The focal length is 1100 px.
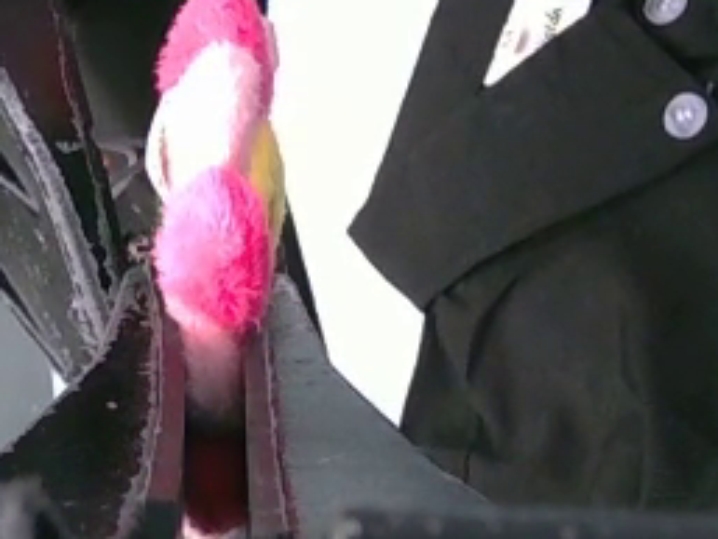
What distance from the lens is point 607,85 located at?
0.992ft

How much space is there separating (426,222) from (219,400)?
9.11 inches

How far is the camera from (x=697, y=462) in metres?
0.250

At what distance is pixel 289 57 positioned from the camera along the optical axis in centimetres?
40.8

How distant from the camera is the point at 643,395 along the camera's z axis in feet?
0.875

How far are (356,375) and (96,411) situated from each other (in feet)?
0.833

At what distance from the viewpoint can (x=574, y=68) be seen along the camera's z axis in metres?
0.311

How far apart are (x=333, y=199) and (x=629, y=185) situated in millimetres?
113

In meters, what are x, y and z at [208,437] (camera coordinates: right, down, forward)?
(-0.012, 0.014, 0.090)

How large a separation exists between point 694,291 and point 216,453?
0.205 metres

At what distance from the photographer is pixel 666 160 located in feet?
0.940

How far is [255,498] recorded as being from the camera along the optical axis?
77mm

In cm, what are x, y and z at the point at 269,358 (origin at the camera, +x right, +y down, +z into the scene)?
(-0.9, 0.9, 10.8)

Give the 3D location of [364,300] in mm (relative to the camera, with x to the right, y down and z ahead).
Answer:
(1, 9, 351)

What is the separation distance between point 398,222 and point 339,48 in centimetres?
8.3

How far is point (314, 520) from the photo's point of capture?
0.071 metres

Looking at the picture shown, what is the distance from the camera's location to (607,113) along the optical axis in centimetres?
30.0
